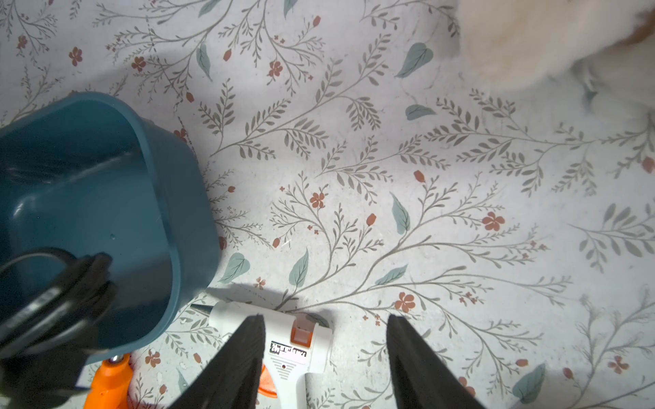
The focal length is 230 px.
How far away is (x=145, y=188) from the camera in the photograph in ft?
0.725

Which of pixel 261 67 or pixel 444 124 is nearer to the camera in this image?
pixel 444 124

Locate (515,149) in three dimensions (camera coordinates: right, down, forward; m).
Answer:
(0.147, -0.036, 0.175)

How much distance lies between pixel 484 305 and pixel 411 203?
0.093m

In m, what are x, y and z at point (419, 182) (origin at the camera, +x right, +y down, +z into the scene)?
(0.077, -0.014, 0.186)

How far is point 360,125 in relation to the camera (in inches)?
7.59

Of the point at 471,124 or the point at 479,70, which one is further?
the point at 471,124

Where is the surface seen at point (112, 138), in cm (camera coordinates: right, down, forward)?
(-18.8, -5.1, 20.2)

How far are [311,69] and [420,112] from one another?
0.320 ft

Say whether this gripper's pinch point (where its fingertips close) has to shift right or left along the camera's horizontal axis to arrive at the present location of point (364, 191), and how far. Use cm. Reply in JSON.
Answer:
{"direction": "right", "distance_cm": 3.3}

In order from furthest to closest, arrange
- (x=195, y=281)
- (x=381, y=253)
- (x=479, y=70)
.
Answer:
1. (x=381, y=253)
2. (x=195, y=281)
3. (x=479, y=70)

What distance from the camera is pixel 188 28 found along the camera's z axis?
0.216 meters

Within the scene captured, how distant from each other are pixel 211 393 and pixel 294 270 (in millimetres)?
146

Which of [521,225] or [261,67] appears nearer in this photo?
[521,225]

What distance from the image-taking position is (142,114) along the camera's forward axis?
223 millimetres

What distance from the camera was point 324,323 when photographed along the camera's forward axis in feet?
0.652

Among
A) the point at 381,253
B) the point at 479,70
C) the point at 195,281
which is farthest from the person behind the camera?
the point at 381,253

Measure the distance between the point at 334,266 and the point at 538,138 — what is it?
0.183m

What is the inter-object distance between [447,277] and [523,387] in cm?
9.4

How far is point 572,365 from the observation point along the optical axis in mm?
171

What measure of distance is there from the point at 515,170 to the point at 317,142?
0.157m

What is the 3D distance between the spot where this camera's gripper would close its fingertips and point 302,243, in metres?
0.109

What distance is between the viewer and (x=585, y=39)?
0.098 m

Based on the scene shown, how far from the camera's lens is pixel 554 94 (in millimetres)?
171

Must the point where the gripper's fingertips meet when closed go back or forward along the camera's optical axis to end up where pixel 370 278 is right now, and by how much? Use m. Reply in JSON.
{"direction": "forward", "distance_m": 0.097}

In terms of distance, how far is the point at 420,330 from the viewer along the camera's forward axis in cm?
18.7

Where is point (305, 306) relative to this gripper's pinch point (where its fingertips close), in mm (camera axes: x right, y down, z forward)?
(-17, 36, 106)
